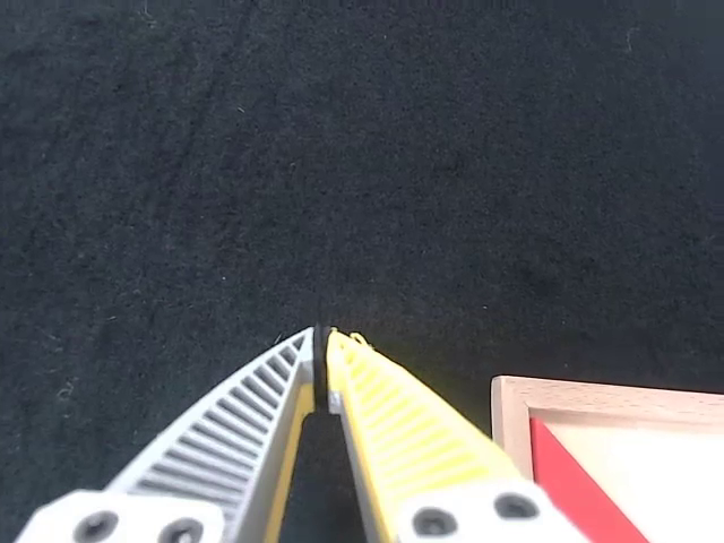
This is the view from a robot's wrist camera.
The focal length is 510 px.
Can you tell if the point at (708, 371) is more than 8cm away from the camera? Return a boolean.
True
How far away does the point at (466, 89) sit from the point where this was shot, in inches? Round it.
9in
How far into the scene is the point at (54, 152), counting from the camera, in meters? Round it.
0.19m
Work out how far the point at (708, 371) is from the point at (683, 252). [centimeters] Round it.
5cm
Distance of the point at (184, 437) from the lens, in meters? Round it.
0.09m
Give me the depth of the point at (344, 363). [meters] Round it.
0.13m
